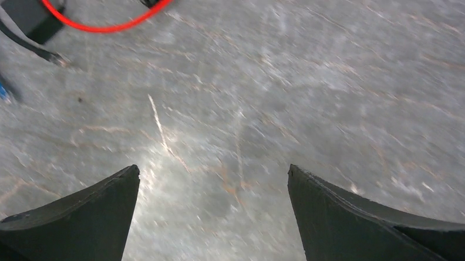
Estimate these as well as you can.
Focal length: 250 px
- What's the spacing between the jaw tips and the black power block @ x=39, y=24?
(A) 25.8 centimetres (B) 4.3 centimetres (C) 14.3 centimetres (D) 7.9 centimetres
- (A) 25.8 centimetres
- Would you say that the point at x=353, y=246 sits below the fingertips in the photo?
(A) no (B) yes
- (B) yes
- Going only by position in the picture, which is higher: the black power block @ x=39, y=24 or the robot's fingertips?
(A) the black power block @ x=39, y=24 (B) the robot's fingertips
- (A) the black power block @ x=39, y=24
